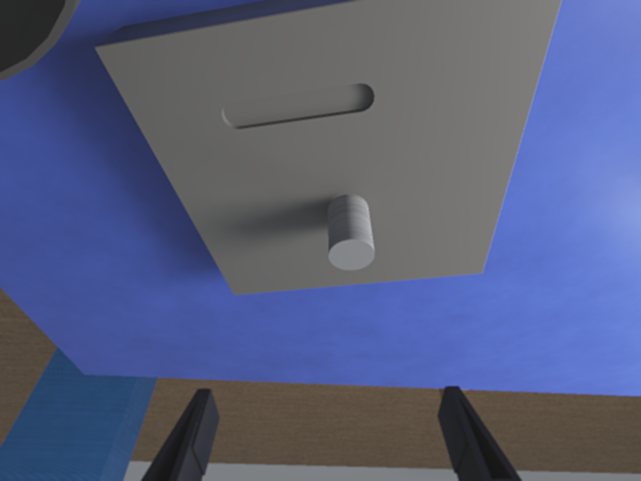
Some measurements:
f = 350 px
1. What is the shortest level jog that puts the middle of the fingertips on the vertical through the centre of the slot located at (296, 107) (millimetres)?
33 millimeters
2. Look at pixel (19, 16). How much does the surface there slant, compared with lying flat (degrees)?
56°
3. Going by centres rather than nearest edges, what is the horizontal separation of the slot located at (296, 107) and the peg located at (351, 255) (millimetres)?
81 millimeters
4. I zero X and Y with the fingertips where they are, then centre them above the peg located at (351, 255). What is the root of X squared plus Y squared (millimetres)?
48 millimeters
